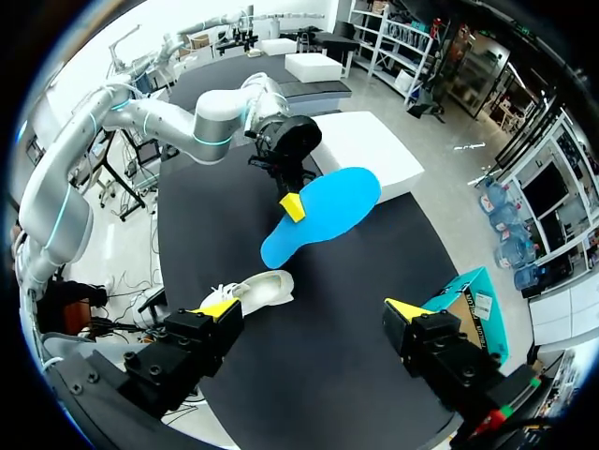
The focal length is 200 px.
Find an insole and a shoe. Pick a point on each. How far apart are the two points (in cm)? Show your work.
Insole: at (340, 197), depth ≈ 25.1 cm
Shoe: at (267, 288), depth ≈ 49.2 cm
Offset in the image plane ≈ 24.9 cm
Depth offset = 49.2 − 25.1 = 24.1 cm
Straight-line distance = √(offset in the image plane² + depth offset²) = √(24.9² + 24.1²) = 34.7 cm
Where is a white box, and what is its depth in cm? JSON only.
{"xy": [311, 67], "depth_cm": 98.4}
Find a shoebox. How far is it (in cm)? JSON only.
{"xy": [469, 297], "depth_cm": 53.4}
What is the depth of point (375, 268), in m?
0.589
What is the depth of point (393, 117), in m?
2.317
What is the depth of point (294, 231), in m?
0.300
